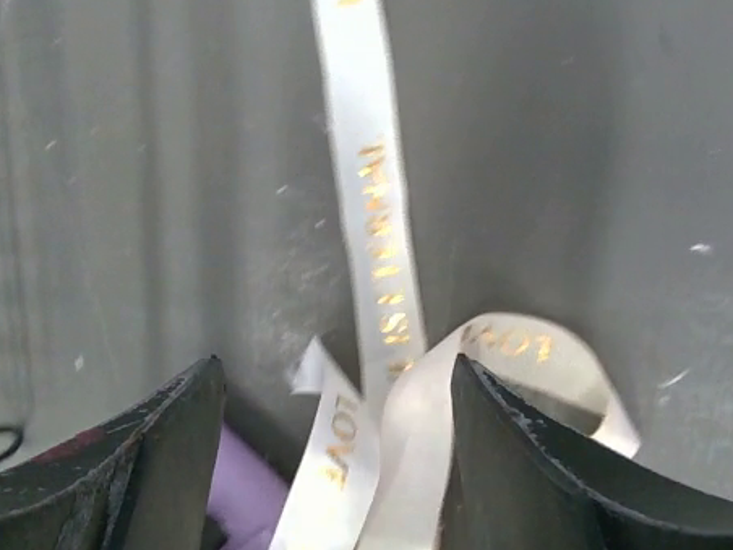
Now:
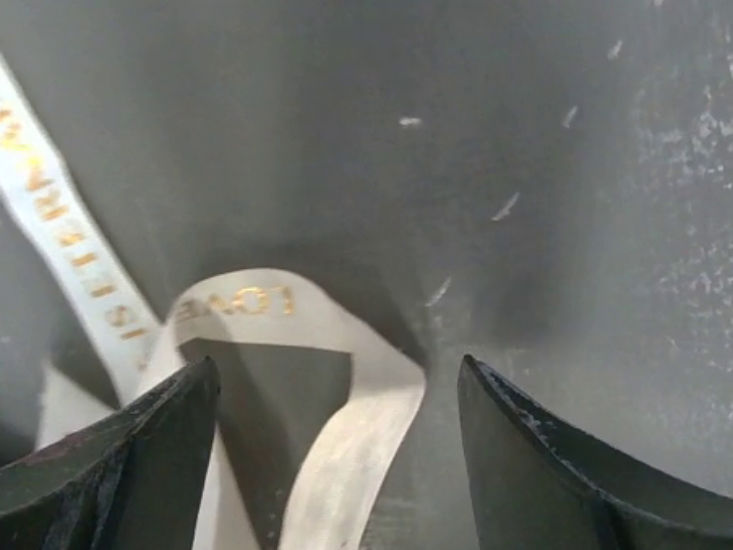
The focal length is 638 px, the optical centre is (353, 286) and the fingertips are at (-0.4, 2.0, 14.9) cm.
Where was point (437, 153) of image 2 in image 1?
[713, 276]
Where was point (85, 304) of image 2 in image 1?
[367, 304]
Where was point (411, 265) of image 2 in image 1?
[660, 352]
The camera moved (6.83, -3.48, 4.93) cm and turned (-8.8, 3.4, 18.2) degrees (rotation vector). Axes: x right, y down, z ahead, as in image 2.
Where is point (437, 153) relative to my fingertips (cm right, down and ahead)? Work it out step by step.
Same point in image 1: (713, 276)
Lens distortion: small
Corrected for the turn = (713, 276) rotated by (8.8, -3.4, -18.2) degrees = (638, 74)
Disparity in x = 638 - 437 = 201 px
Pixels from centre = 638 - 353 = 285 px
Depth = (focal length * move right - pixels from centre * move ahead) / disparity = (638 * 6.83 - 285 * 4.93) / 201 = (4357.54 - 1405.05) / 201 = 2952.49 / 201 = 14.7 cm
Right of the camera = (x - centre x) * depth / focal length = (437 - 353) * 14.7 / 638 = 1.9 cm
Down from the camera = (y - centre y) * depth / focal length = (153 - 286) * 14.7 / 638 = -3.1 cm
Offset = (right, down, depth) - fingertips = (1.9, -3.1, 14.7) - (-0.4, 2.0, 14.9) = (2.3, -5.1, -0.2) cm
Between the fingers? no
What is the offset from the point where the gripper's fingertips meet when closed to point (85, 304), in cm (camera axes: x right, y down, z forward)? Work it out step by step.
Same point in image 1: (367, 304)
Lens distortion: small
Corrected for the turn = (367, 304) rotated by (8.8, -3.4, -18.2) degrees = (319, 208)
Disparity in x = 319 - 85 = 234 px
Pixels from centre = 319 - 353 = -34 px
Depth = (focal length * move right - pixels from centre * move ahead) / disparity = (638 * 6.83 - (-34) * 4.93) / 234 = (4357.54 - (-167.62)) / 234 = 4525.16 / 234 = 19.3 cm
Right of the camera = (x - centre x) * depth / focal length = (85 - 353) * 19.3 / 638 = -8.1 cm
Down from the camera = (y - centre y) * depth / focal length = (304 - 286) * 19.3 / 638 = 0.5 cm
Offset = (right, down, depth) - fingertips = (-8.1, 0.5, 19.3) - (-0.4, 2.0, 14.9) = (-7.7, -1.5, 4.4) cm
Between the fingers? no
